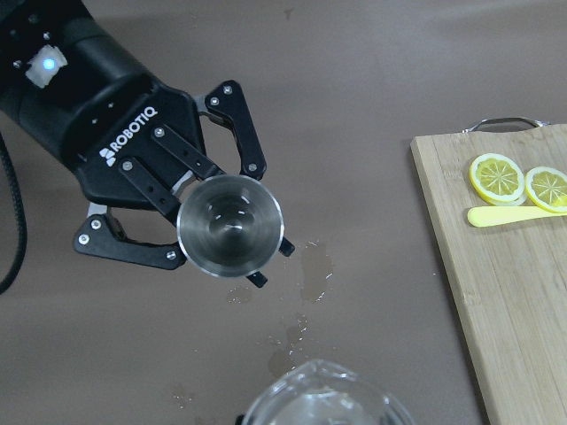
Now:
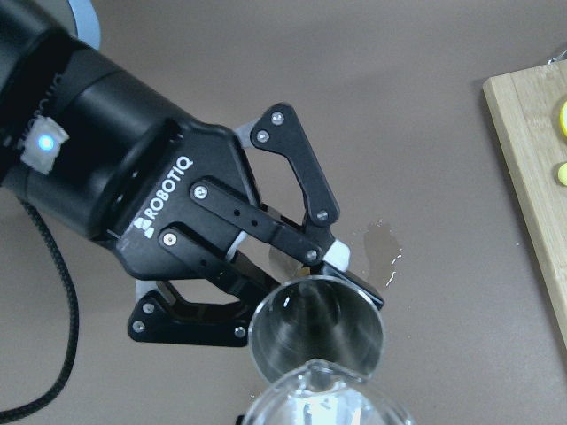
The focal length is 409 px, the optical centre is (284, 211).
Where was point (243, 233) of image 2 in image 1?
[188, 172]
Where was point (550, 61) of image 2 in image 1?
[463, 131]
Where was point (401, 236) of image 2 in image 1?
[335, 256]
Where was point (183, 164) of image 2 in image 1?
[149, 112]
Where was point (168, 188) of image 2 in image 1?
[134, 128]
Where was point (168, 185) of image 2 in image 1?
[134, 127]
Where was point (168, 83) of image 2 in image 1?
hidden
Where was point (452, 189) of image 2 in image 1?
[381, 222]
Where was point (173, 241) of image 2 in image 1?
[129, 167]
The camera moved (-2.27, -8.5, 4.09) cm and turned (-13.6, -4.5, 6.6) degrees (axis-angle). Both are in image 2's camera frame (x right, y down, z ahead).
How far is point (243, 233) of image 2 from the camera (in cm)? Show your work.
Match in image 1: (188, 172)
Lens distortion: small
Corrected for the turn = (188, 172) rotated by (13.6, 4.5, -6.6) degrees = (208, 82)
Disparity in y = 82 - 233 = -151 px
Pixels from centre = 82 - 211 = -129 px
Depth = (focal length × move down - pixels from centre × move ahead) / disparity = (409 × (-8.5) - (-129) × 4.09) / (-151) = (-3476.5 - (-527.61)) / (-151) = -2948.89 / (-151) = 19.5 cm
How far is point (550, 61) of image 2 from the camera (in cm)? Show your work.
Match in image 1: (463, 131)
Lens distortion: small
Corrected for the turn = (463, 131) rotated by (13.6, 4.5, -6.6) degrees = (503, -8)
Disparity in y = -8 - 61 = -69 px
Pixels from centre = -8 - 211 = -219 px
Depth = (focal length × move down - pixels from centre × move ahead) / disparity = (409 × (-8.5) - (-219) × 4.09) / (-69) = (-3476.5 - (-895.71)) / (-69) = -2580.79 / (-69) = 37.4 cm
